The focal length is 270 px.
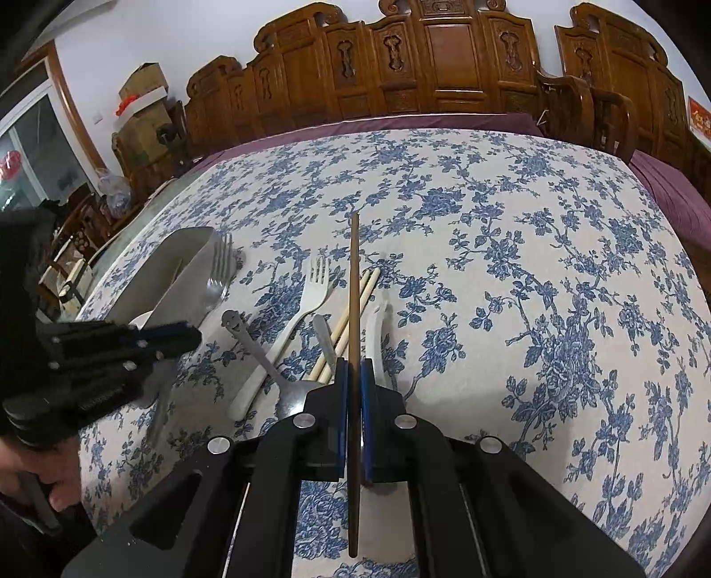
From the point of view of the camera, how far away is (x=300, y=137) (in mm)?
1015

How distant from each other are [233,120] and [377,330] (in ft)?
5.600

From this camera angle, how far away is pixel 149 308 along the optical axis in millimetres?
289

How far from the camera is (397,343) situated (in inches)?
7.37

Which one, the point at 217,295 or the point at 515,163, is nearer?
the point at 217,295

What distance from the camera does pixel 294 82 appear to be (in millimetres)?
1012

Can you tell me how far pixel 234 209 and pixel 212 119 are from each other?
1542 millimetres

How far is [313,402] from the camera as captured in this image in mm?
91

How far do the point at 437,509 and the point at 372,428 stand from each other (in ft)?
0.117

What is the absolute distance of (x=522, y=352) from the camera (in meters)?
0.156

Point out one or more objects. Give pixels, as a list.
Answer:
- dark brown chopstick (354, 276)

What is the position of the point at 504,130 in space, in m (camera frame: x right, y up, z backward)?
(0.477, 0.538, -0.647)

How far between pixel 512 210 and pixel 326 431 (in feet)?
0.917

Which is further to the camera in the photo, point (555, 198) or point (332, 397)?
point (555, 198)

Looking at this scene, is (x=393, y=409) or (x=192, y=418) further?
(x=192, y=418)

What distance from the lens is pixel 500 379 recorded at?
15.0 cm

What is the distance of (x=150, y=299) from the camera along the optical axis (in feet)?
0.952

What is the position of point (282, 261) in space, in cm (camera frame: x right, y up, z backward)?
(-7.4, 4.1, -27.8)
